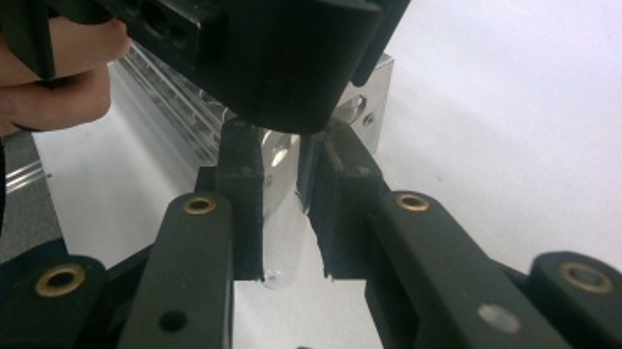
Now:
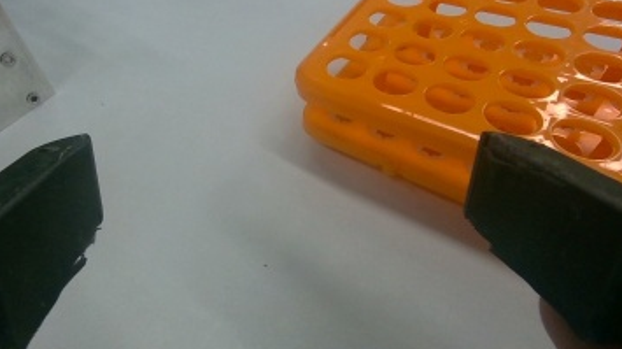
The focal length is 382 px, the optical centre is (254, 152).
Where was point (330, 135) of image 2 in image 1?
out of view
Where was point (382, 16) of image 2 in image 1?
out of view
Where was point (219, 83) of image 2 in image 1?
[585, 186]
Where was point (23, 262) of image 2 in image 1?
on the gripper
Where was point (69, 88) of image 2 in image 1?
[391, 148]
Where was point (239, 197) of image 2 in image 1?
out of view
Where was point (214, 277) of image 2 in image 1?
out of view
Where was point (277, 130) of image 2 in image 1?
out of view
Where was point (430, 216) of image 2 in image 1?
out of view
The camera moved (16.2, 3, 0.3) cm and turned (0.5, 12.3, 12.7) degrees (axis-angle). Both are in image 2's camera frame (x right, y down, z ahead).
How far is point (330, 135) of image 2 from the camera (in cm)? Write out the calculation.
In image 1: out of view, so can't triangulate
Depth by eye ≈ 18.3 cm
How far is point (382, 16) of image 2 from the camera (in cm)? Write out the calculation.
In image 1: out of view, so can't triangulate
Depth by eye ≈ 19.8 cm
